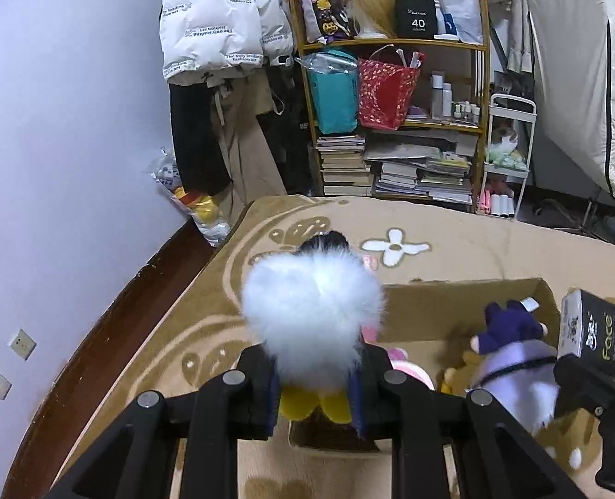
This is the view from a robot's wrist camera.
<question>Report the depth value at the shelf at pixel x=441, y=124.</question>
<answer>902 millimeters</answer>
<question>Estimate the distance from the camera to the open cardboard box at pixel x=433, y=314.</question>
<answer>267 millimeters</answer>
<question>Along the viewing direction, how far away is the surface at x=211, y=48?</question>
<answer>599 millimeters</answer>
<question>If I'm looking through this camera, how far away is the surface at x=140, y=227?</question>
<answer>1047 millimeters</answer>
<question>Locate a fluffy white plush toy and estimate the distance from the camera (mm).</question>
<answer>x=313, y=314, 80 millimeters</answer>
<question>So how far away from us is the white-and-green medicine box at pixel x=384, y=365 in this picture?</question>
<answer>Not visible</answer>
